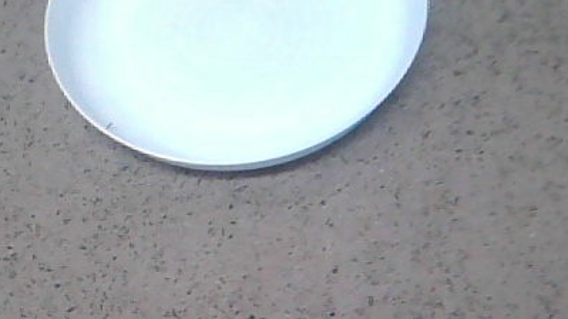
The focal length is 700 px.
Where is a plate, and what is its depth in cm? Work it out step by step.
Pixel: (222, 56)
Edges: (49, 56), (414, 56)
Size in the image = 414 - 49 = 365 px
Actual size: about 17.0 cm
Distance from the camera = focal length * actual size / size in the image = 700 * 17.0 / 365 = 32.6 cm
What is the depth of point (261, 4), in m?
0.359
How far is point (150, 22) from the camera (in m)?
0.360
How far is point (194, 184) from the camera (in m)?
0.317
